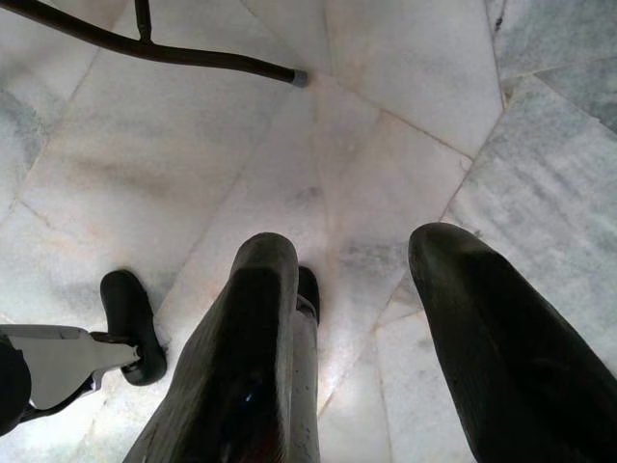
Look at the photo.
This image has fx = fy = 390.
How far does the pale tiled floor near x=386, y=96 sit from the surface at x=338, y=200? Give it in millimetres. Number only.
184
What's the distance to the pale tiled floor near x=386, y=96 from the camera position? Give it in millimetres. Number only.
627
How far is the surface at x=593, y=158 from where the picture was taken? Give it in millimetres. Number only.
611
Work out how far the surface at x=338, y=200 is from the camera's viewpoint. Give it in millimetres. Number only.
630
